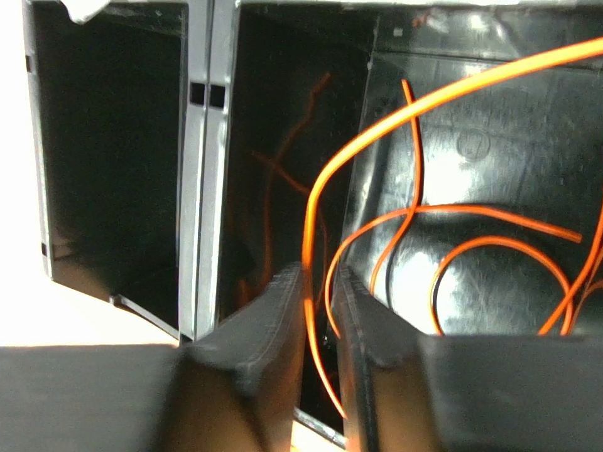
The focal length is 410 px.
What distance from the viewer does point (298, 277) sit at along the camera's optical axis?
0.13 m

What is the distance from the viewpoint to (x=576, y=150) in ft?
0.43

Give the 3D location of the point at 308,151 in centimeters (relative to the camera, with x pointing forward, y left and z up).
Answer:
(14.9, -0.3, 2.7)

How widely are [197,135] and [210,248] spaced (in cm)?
3.5

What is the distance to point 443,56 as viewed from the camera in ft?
0.49

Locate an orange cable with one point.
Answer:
(491, 75)

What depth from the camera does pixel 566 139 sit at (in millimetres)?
132

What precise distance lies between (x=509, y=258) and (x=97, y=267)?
19.8 centimetres

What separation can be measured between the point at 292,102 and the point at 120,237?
0.444 ft

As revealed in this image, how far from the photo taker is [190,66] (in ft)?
0.38

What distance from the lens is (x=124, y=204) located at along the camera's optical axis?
0.22 m

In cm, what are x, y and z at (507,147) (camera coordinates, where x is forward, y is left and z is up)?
(14.4, -7.5, 2.9)

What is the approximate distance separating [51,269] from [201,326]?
109 mm

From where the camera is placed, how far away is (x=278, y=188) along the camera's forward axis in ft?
0.47

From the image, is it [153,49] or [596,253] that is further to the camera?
[153,49]

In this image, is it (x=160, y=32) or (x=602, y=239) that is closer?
(x=602, y=239)

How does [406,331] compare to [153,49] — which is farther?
[153,49]

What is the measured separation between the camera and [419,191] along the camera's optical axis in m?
0.17
